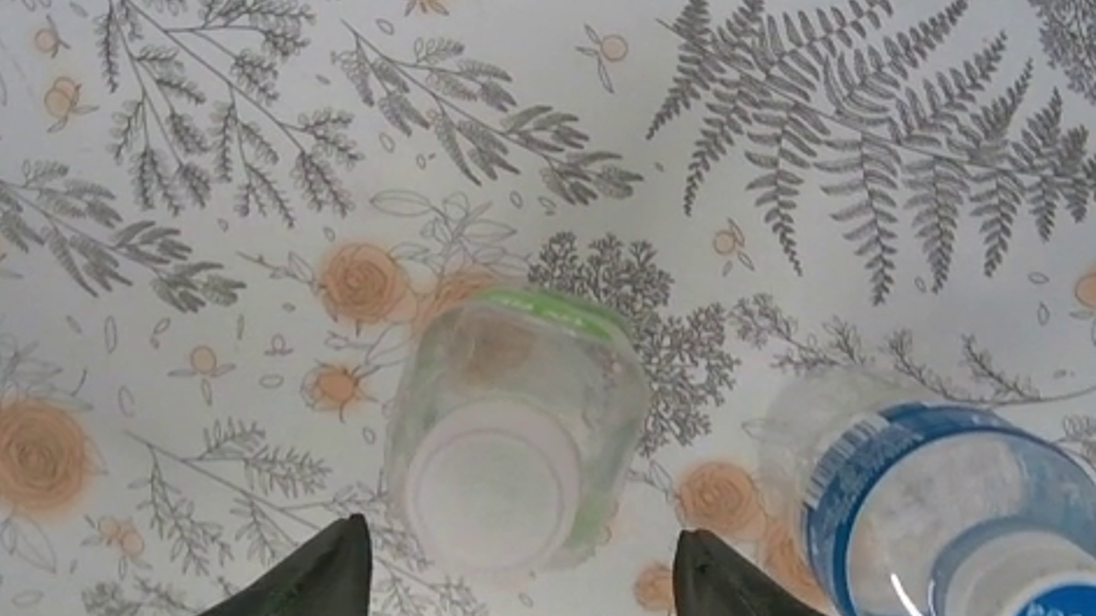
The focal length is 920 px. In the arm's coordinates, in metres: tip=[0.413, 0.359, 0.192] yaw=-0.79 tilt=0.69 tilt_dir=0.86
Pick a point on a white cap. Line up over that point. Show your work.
White cap: pixel (480, 493)
Going straight down, the gripper lands at: (533, 498)
Gap right in the picture ~ -0.010 m
Gap up in the picture ~ 0.000 m
Picture right, in the arm's axes = (cos(yaw), sin(yaw)) = (cos(-0.79), sin(-0.79)) = (0.704, -0.710)
Picture up, in the arm's axes = (-sin(yaw), cos(yaw)) = (0.710, 0.704)
Move = gap right * picture right + gap up * picture up = -0.010 * (0.704, -0.710) + 0.000 * (0.710, 0.704) = (-0.007, 0.007) m
Goal = tip + move = (0.413, 0.359) + (-0.007, 0.007) = (0.406, 0.366) m
Length of the move = sqrt((-0.007)**2 + 0.007**2) = 0.010 m
Lined up to begin with (within 0.02 m)? 0.010 < 0.02, so yes
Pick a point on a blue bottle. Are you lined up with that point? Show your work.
Blue bottle: pixel (969, 545)
Going straight down, the gripper lands at: (533, 498)
Gap right in the picture ~ 0.090 m
Gap up in the picture ~ -0.013 m
Picture right, in the arm's axes = (cos(yaw), sin(yaw)) = (cos(-0.79), sin(-0.79)) = (0.704, -0.710)
Picture up, in the arm's axes = (-sin(yaw), cos(yaw)) = (0.710, 0.704)
Move = gap right * picture right + gap up * picture up = 0.090 * (0.704, -0.710) + (-0.013) * (0.710, 0.704) = (0.054, -0.073) m
Goal = tip + move = (0.413, 0.359) + (0.054, -0.073) = (0.467, 0.286) m
Length of the move = sqrt(0.054**2 + (-0.073)**2) = 0.091 m
Lined up (within 0.02 m)? 0.091 >= 0.02, so no
